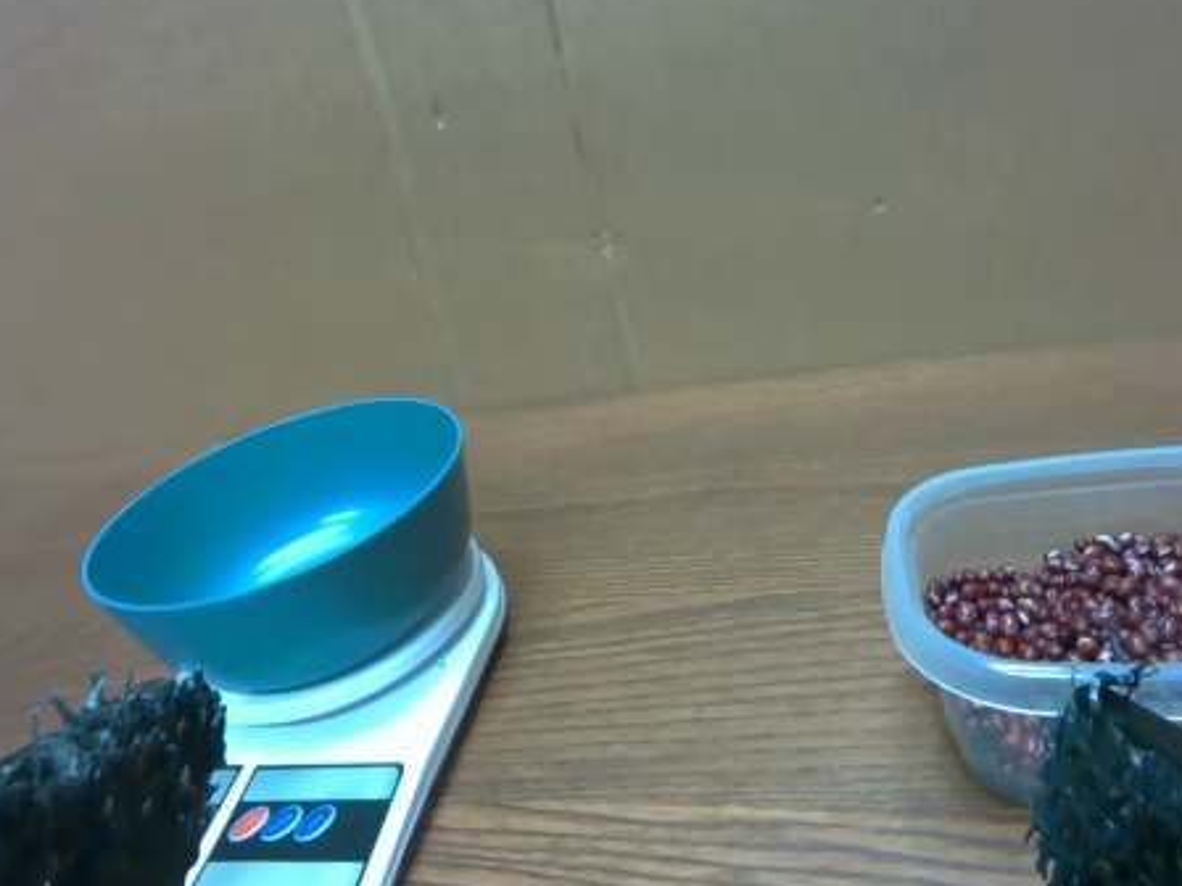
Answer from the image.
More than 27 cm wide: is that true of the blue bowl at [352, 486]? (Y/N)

N.

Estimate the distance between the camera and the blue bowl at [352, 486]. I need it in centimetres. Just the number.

45.6

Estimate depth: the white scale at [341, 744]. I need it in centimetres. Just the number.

34.2

